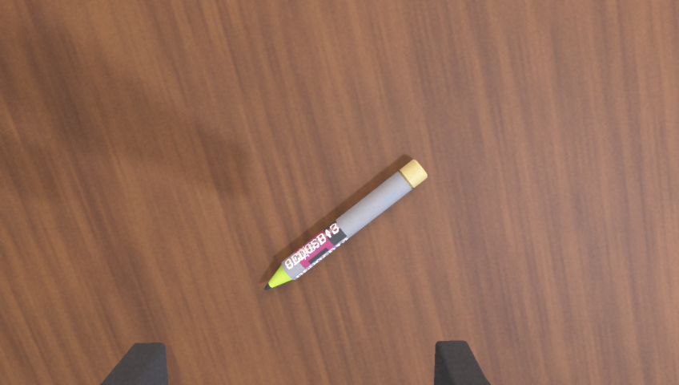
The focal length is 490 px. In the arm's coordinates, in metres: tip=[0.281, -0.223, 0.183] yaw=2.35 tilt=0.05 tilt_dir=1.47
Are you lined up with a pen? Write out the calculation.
Pen: at (349, 223)
Where the gripper would land: (310, 236)
Offset right in the picture ≈ 0.018 m
Offset up in the picture ≈ 0.009 m
Picture right, in the arm's axes = (cos(yaw), sin(yaw)) = (cos(2.35), sin(2.35)) = (-0.703, 0.711)
Picture up, in the arm's axes = (-sin(yaw), cos(yaw)) = (-0.711, -0.703)
Move = offset right · picture right + offset up · picture up = 0.018 · (-0.703, 0.711) + 0.009 · (-0.711, -0.703) = (-0.019, 0.006) m
Target = tip + move = (0.281, -0.223) + (-0.019, 0.006) = (0.262, -0.217) m
Distance to move = √((-0.019)² + 0.006²) = 0.01992 m
Lined up (within 0.02 m)? 0.01992 < 0.02, so yes
